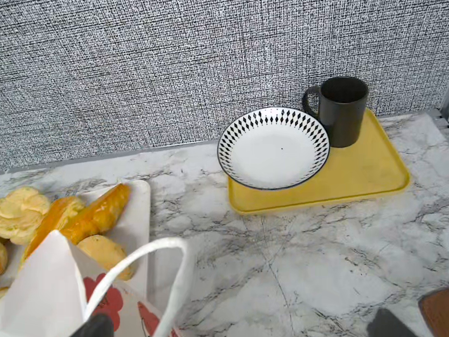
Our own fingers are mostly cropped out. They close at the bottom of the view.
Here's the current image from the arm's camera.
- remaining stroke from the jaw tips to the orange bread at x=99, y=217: 32.1 cm
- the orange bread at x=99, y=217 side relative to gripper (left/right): left
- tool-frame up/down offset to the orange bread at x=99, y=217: 18.1 cm down
